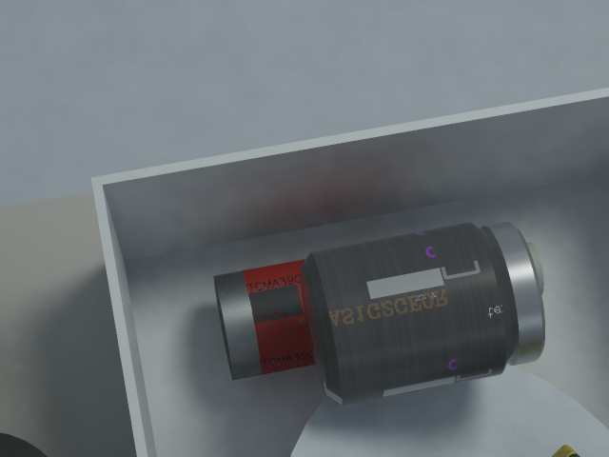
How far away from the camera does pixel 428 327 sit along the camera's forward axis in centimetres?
57.1

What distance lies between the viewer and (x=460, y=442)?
0.653 metres

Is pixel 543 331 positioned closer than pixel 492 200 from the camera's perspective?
Yes

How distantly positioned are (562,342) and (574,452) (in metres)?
0.124

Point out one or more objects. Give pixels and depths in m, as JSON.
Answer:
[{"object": "jar", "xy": [422, 310], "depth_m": 0.571}]

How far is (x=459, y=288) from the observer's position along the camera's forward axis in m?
0.573

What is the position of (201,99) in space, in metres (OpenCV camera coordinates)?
(-0.143, -0.179, 1.785)

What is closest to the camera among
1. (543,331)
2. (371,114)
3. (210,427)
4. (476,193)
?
(543,331)

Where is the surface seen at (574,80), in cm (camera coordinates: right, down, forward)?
(38.2, -21.0, 182.0)

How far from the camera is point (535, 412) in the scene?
0.674 meters

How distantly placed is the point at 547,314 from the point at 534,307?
0.149 m

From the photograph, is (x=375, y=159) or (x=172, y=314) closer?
(x=375, y=159)

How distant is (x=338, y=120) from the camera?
5.850 ft

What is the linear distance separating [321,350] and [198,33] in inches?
51.03

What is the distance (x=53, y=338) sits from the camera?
709 millimetres

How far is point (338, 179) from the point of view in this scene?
67.1 cm

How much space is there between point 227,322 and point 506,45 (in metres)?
1.262

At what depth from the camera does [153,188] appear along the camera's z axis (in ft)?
2.070
